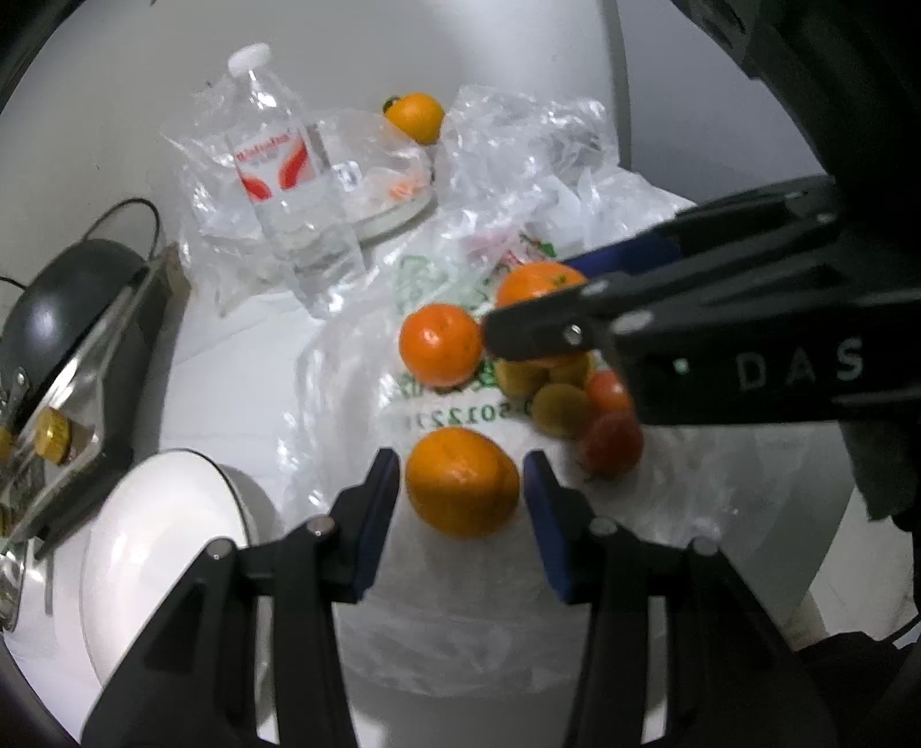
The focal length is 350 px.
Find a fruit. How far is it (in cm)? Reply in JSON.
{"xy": [461, 481], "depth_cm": 10.9}
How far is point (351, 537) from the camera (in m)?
0.076
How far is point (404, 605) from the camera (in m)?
0.117
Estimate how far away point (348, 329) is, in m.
0.183
